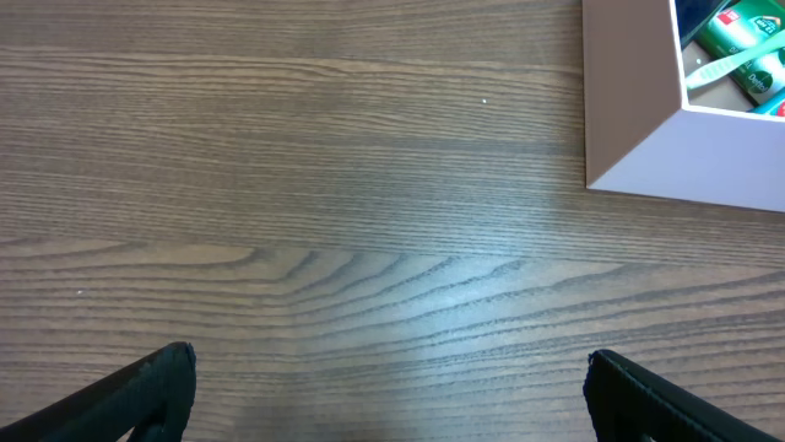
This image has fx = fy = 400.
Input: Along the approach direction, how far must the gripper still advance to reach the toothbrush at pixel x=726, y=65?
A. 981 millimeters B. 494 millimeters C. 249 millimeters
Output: C.
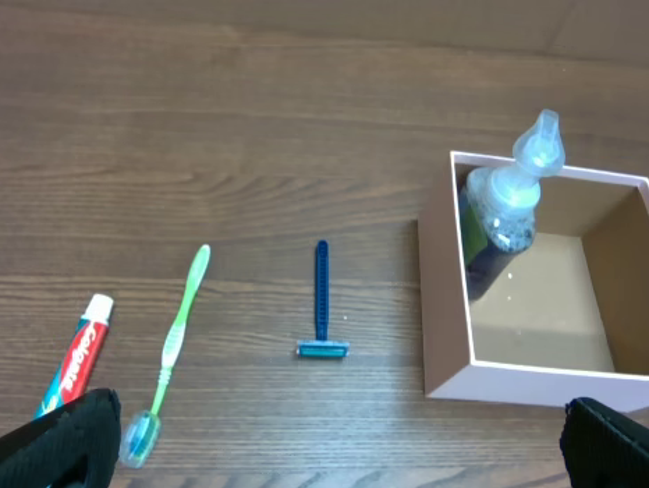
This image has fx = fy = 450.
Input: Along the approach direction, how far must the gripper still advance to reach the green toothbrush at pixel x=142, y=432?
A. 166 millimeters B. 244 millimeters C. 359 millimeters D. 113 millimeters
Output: A.
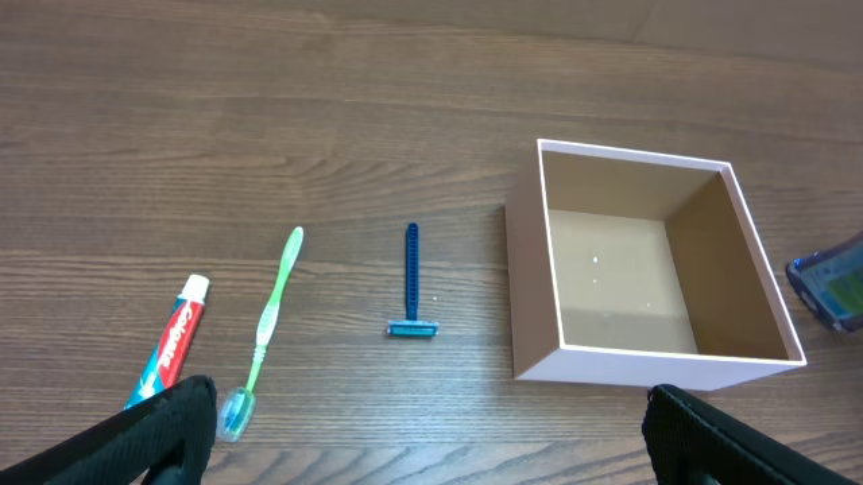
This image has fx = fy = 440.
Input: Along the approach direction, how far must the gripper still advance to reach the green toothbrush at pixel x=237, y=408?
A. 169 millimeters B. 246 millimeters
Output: A.
